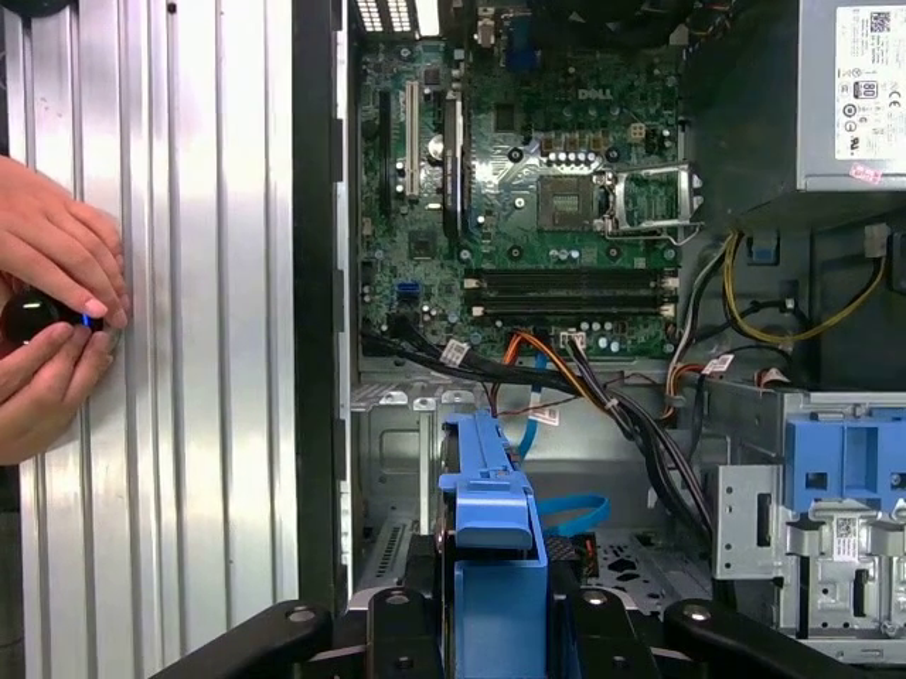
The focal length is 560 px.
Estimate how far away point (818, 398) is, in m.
0.28
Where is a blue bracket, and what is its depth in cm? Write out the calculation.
Pixel: (501, 579)
Edges: (458, 550), (542, 542)
Size in the image = sqrt((542 - 458)**2 + (550 - 542)**2) = 84 px
True size ~ 2.0 cm
Distance from the camera = focal length * true size / size in the image = 560 * 2.0 / 84 = 13.3 cm
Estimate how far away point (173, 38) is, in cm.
45.4
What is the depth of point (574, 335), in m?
0.41
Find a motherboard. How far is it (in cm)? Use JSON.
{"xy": [524, 190], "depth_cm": 43.0}
